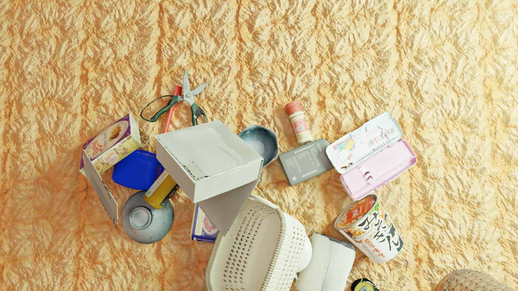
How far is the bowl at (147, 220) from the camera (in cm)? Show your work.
Opposite edges: (144, 190), (144, 243)
Actual size ≈ 13.3 cm
Apparent size = 243 - 190 = 53 px
Focal length ≈ 370 px
Distance = focal length * actual size / apparent size = 370 * 13.3 / 53 = 92.8 cm
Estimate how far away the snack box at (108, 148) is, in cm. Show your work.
Opposite edges: (90, 159), (138, 125)
Actual size ≈ 14.4 cm
Apparent size = sqrt((138 - 90)^2 + (159 - 125)^2) = 59 px
Distance = focal length * actual size / apparent size = 370 * 14.4 / 59 = 90.3 cm
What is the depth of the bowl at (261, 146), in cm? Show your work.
Opposite edges: (248, 126), (274, 160)
Actual size ≈ 10.7 cm
Apparent size = sqrt((274 - 248)^2 + (160 - 126)^2) = 43 px
Distance = focal length * actual size / apparent size = 370 * 10.7 / 43 = 92.1 cm
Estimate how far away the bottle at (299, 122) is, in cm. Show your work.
Opposite edges: (291, 101), (307, 143)
Actual size ≈ 11.1 cm
Apparent size = sqrt((307 - 291)^2 + (143 - 101)^2) = 45 px
Distance = focal length * actual size / apparent size = 370 * 11.1 / 45 = 91.3 cm
